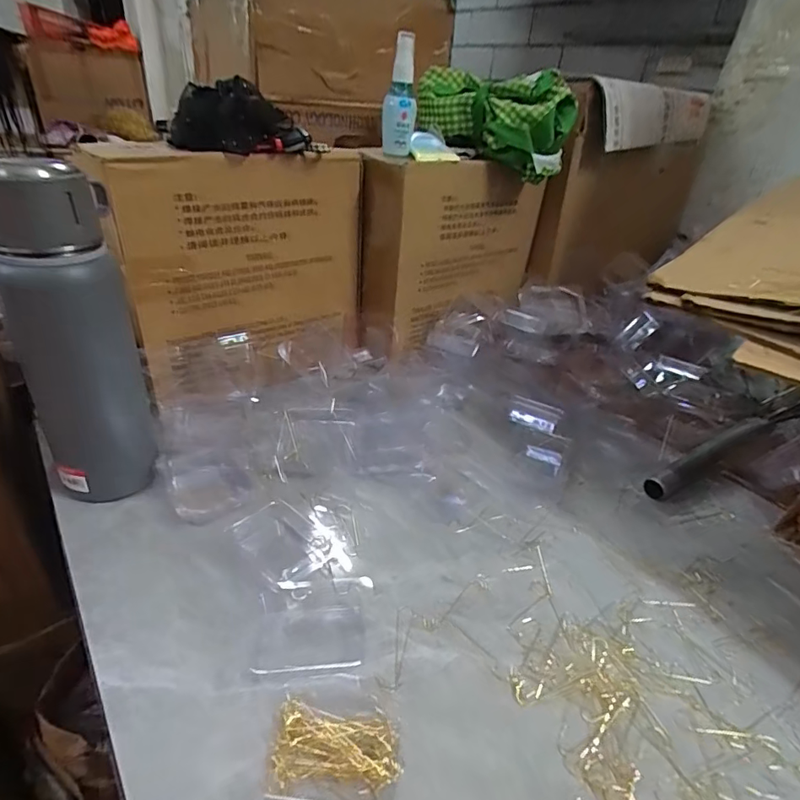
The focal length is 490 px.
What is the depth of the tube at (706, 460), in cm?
54.4
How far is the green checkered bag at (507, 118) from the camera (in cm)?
63.5
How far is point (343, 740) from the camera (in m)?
0.283
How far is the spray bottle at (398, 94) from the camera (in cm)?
56.5
